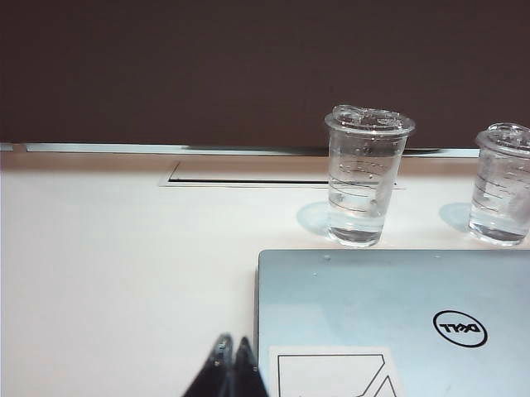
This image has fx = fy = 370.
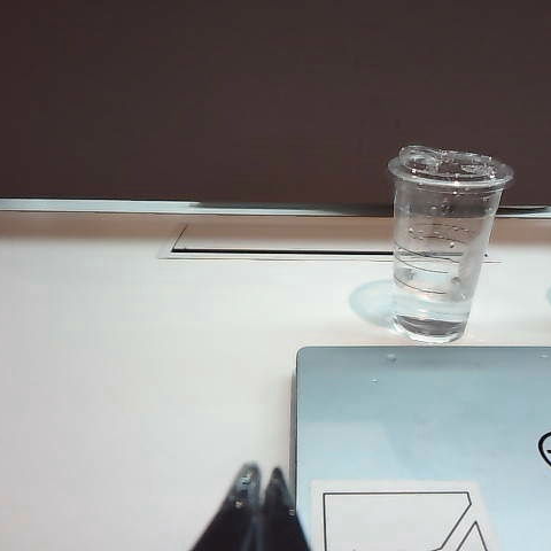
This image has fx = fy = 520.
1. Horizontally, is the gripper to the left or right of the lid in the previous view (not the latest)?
Left
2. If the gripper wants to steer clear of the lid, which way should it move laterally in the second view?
Left
